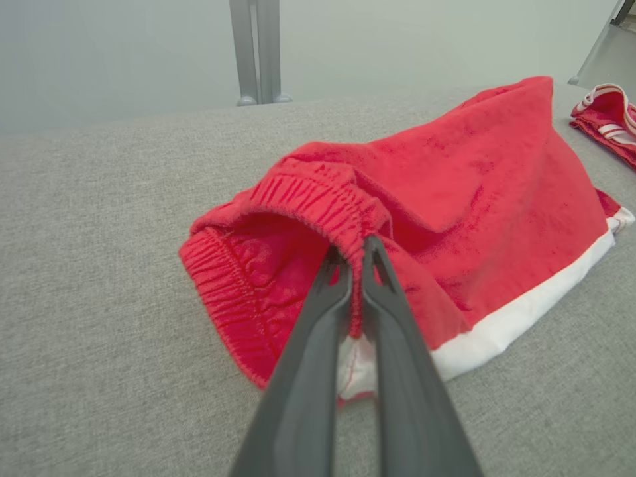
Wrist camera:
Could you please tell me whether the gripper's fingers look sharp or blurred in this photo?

The gripper's fingers look blurred, especially toward the bottom edge of the photo.

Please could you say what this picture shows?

The picture shows a gripper holding part of a red and white garment on a grey fabric-like surface.

How far away does the point at column 305, row 83 sit from the point where this was shot in centimetres?

63.4 cm.

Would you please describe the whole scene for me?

A dark gripper is pinching the ribbed edge of a red garment with a white strip, which lies on a grey, textured surface. Another piece of red fabric with white stripes is partly visible at the right edge. Behind the surface there is a pale, plain background with a grey metal-looking post.

What's the 3D distance the point at column 350, row 136 to the point at column 326, row 205 in centimetres?

21.7 cm.

is the point at column 326, row 205 more distant from the lens than the point at column 485, row 154
Answer yes or no.

No.

